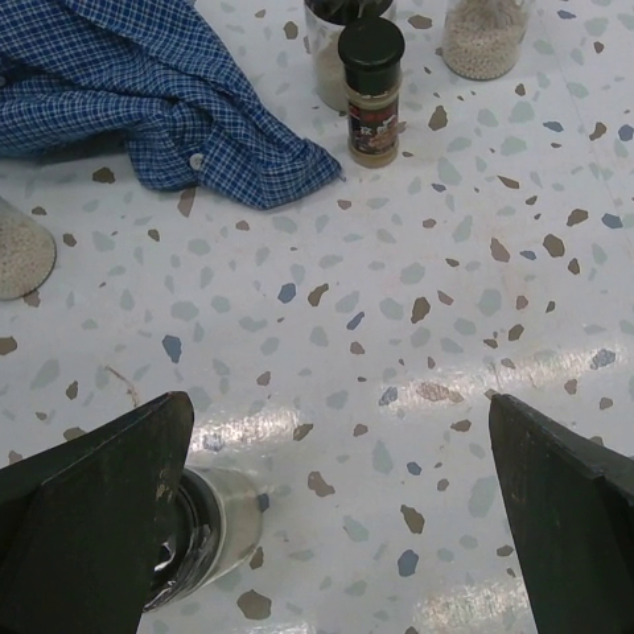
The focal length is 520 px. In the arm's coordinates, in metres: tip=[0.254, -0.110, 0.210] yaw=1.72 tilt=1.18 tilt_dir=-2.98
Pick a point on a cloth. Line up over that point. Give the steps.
Cloth: at (40, 75)
Going straight down, the gripper lands at: (365, 460)
Gap right in the picture ≈ -0.242 m
Gap up in the picture ≈ 0.275 m
Picture right, in the arm's axes = (cos(yaw), sin(yaw)) = (cos(1.72), sin(1.72)) = (-0.149, 0.989)
Picture up, in the arm's axes = (-sin(yaw), cos(yaw)) = (-0.989, -0.149)
Move = gap right × picture right + gap up × picture up = -0.242 × (-0.149, 0.989) + 0.275 × (-0.989, -0.149) = (-0.236, -0.280) m
Target = tip + move = (0.254, -0.110) + (-0.236, -0.280) = (0.018, -0.390) m
Length of the move = √((-0.236)² + (-0.280)²) = 0.366 m
Lined up already (within 0.02 m)? 0.366 ≥ 0.02, so no
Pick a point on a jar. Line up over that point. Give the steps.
Jar: at (484, 29)
Going straight down, the gripper lands at: (365, 460)
Gap right in the picture ≈ 0.092 m
Gap up in the picture ≈ 0.309 m
Picture right, in the arm's axes = (cos(yaw), sin(yaw)) = (cos(1.72), sin(1.72)) = (-0.149, 0.989)
Picture up, in the arm's axes = (-sin(yaw), cos(yaw)) = (-0.989, -0.149)
Move = gap right × picture right + gap up × picture up = 0.092 × (-0.149, 0.989) + 0.309 × (-0.989, -0.149) = (-0.319, 0.045) m
Target = tip + move = (0.254, -0.110) + (-0.319, 0.045) = (-0.065, -0.065) m
Length of the move = √((-0.319)² + 0.045²) = 0.322 m
Lined up already (within 0.02 m)? 0.322 ≥ 0.02, so no
